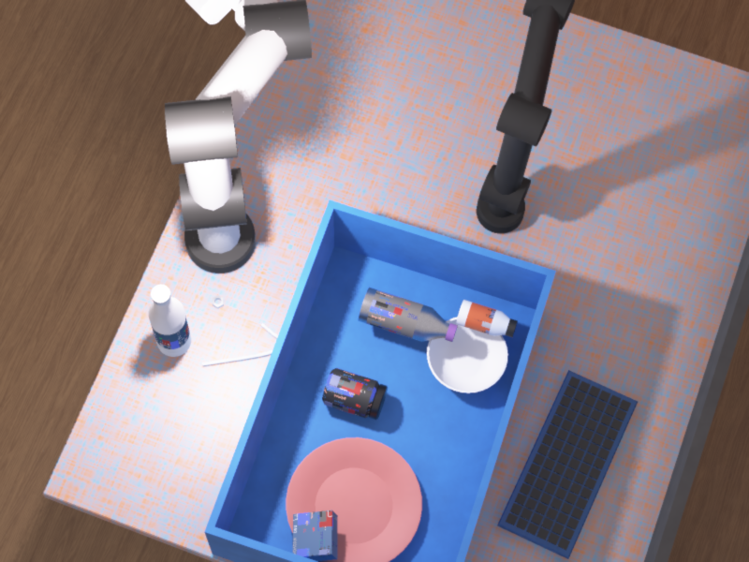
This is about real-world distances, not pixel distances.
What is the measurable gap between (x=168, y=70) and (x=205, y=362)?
4.053 feet

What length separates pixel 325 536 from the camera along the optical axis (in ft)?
8.911

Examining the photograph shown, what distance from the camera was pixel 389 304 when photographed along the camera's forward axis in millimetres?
2826

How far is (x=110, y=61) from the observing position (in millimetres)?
3933

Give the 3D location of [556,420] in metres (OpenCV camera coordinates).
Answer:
(0.311, 0.237, 2.848)

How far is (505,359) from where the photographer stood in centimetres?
285.5

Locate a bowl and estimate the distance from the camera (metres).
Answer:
[467,360], 2.894 metres

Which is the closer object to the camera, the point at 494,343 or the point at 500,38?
the point at 494,343

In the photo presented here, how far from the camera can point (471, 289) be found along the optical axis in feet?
9.664

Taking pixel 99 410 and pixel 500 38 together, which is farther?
pixel 500 38

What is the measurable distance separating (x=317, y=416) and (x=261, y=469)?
0.436 feet

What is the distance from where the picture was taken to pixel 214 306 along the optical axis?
9.602 feet

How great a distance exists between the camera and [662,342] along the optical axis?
292.0 centimetres

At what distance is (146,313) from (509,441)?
671 millimetres

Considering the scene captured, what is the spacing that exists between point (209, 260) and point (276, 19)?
47.6 centimetres

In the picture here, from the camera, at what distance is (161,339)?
281.7 cm

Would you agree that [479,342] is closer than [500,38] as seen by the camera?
Yes

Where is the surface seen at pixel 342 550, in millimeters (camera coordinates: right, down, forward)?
(-54, 446, 2766)
